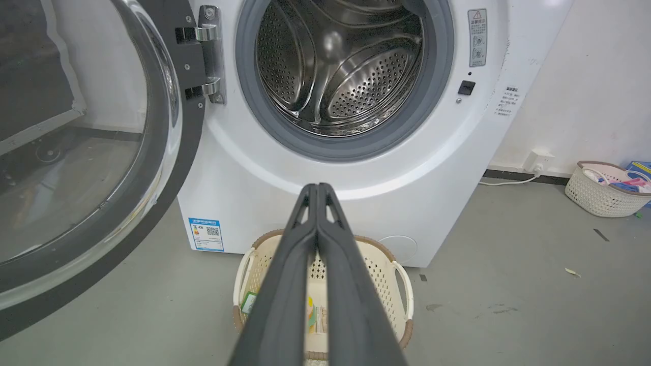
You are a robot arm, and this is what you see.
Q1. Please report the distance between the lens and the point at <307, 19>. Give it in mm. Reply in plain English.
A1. The distance from the camera to the point at <307, 19> is 644 mm.

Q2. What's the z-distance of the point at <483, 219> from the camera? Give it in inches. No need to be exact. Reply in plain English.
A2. The point at <483, 219> sits 35 in from the camera.

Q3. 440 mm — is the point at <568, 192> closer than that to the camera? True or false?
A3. False

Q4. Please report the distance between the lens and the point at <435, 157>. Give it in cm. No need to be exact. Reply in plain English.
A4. Relative to the camera, the point at <435, 157> sits at a depth of 47 cm.

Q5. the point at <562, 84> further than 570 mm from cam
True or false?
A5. True

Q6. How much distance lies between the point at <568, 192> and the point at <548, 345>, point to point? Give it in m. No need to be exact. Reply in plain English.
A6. Going straight from the point at <568, 192> to the point at <548, 345> covers 0.85 m.

